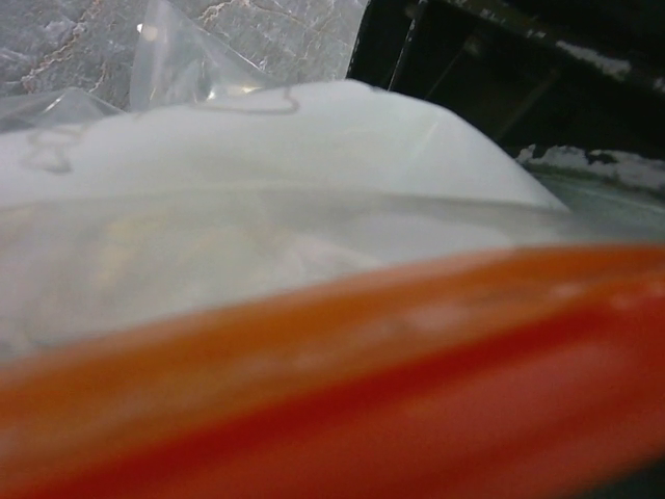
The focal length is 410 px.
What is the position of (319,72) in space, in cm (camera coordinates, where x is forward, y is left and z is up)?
(21.1, 1.0, 9.2)

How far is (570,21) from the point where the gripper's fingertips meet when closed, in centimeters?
11.2

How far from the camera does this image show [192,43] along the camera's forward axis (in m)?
0.161

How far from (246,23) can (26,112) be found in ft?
0.340

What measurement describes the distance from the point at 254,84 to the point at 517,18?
138mm

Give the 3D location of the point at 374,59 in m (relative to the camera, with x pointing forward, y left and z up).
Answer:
(0.105, -0.009, 0.049)

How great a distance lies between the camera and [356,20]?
0.797 feet

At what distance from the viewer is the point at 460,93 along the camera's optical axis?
0.289 feet

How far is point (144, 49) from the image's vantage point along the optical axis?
0.147m

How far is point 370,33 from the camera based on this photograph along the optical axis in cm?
10.3

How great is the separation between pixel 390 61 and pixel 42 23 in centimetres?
11.1

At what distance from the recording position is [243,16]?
18.3 cm

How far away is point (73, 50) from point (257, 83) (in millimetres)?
71

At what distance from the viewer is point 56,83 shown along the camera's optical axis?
0.125 metres

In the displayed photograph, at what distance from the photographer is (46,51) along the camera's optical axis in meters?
0.125

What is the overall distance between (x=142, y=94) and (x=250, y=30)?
6.7 centimetres

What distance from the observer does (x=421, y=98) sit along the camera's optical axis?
97 millimetres

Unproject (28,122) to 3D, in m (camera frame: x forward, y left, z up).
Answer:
(0.118, 0.091, 0.037)

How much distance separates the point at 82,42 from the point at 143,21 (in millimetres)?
26
